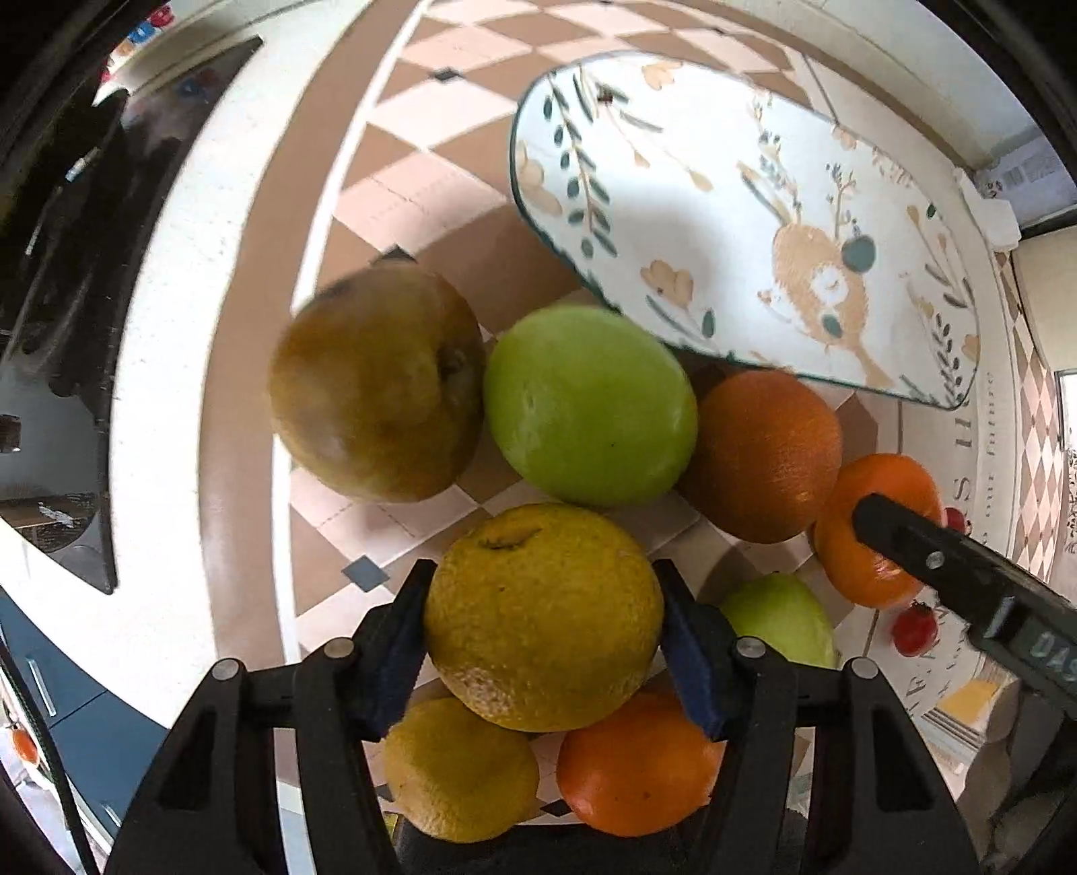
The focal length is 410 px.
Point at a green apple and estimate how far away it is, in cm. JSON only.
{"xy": [589, 402], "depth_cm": 9.5}
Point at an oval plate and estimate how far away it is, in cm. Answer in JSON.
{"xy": [742, 226], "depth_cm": 14.6}
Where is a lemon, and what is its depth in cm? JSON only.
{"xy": [544, 606], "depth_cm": 8.2}
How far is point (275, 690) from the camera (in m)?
0.062
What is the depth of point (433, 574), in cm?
10.6
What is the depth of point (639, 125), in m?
0.140
